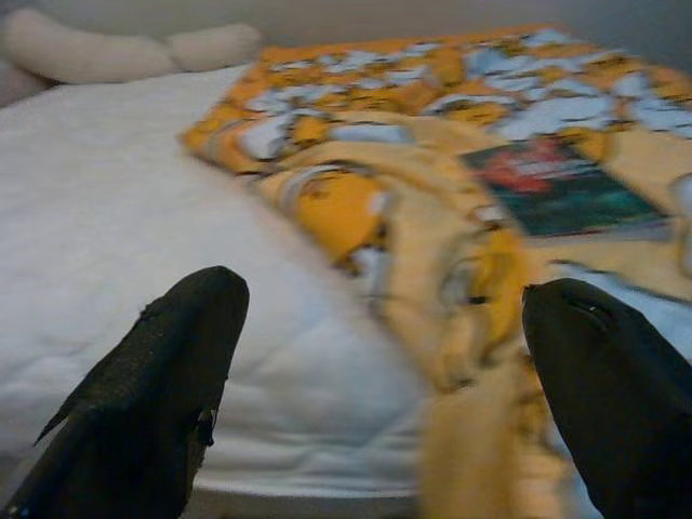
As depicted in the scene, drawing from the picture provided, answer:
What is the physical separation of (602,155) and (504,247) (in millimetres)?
273

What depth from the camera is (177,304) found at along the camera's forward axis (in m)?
0.08

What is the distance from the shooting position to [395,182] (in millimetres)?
493

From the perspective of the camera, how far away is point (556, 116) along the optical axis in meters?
0.68

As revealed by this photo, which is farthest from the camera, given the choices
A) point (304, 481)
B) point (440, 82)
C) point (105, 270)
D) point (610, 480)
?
point (440, 82)

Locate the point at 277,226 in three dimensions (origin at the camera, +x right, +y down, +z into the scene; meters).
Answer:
(-0.084, -0.043, 0.534)

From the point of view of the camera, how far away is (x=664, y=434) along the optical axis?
0.200ft

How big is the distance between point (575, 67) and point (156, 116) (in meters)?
0.89

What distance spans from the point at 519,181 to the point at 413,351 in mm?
242

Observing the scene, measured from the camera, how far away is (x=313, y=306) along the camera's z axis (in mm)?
426

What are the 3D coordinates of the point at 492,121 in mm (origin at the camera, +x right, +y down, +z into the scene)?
(230, -224, 704)

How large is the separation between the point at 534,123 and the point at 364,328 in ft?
1.51

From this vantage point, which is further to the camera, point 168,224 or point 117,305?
point 168,224

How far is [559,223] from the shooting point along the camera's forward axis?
413 millimetres

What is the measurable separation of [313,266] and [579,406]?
0.39 metres

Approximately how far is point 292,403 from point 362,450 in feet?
0.24

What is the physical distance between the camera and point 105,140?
0.90 meters

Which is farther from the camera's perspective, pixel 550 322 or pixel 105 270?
pixel 105 270

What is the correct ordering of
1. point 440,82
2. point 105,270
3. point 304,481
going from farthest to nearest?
point 440,82
point 105,270
point 304,481

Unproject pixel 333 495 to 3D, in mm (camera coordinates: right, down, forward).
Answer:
(-12, 212, 405)

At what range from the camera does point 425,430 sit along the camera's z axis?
361 millimetres

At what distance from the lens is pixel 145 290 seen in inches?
18.85

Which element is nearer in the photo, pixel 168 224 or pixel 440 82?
pixel 168 224
